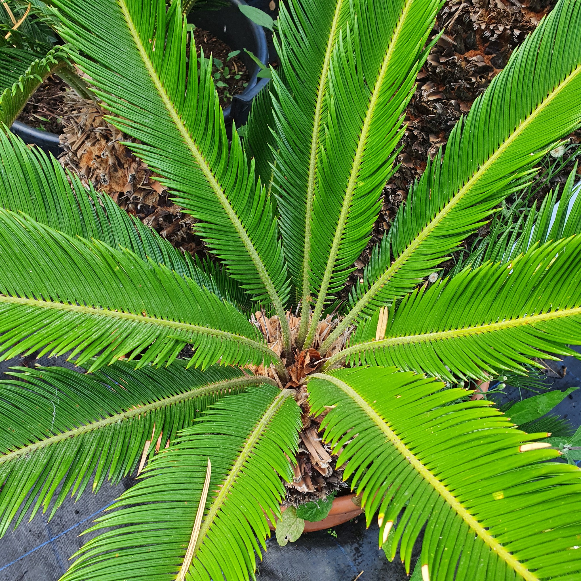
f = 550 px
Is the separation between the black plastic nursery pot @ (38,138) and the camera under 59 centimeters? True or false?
False.
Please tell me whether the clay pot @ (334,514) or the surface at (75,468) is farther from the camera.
clay pot @ (334,514)
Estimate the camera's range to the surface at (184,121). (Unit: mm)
873
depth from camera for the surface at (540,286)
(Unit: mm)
780
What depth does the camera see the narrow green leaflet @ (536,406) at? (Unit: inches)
38.0
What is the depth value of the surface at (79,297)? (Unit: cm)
74.4
